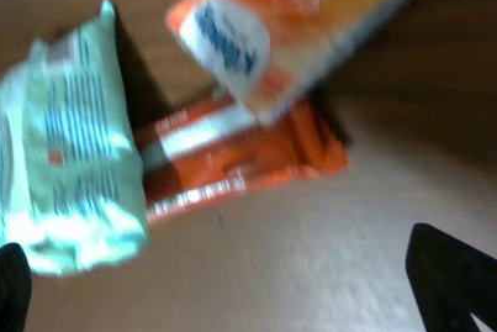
* **tool tip to the pale green packet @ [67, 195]:** 3.1 inches
